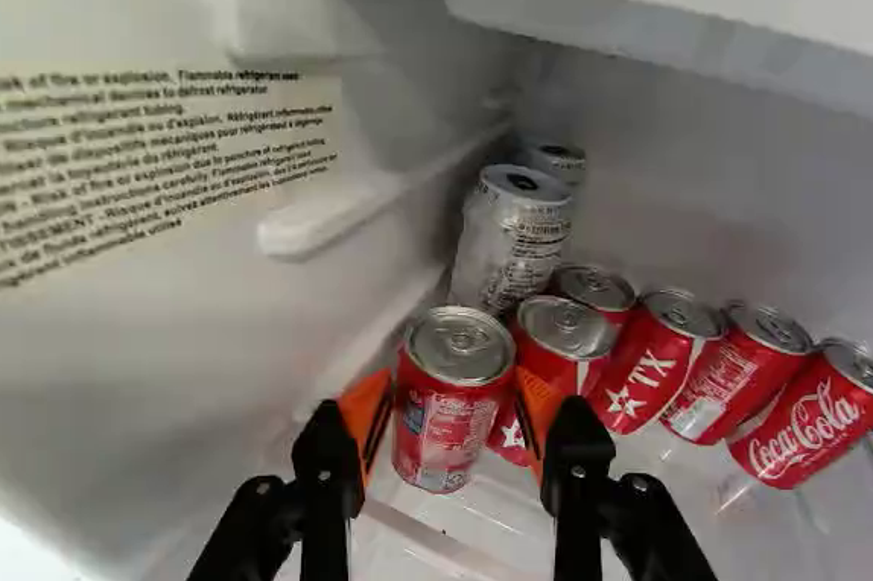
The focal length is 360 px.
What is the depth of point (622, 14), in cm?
6.9
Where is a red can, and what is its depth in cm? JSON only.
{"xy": [850, 391], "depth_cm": 20.4}
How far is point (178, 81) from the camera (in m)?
0.070
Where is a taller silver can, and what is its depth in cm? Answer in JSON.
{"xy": [519, 209], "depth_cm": 19.4}
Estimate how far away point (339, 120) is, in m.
0.117
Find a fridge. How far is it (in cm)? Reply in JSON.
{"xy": [224, 140], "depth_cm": 8.4}
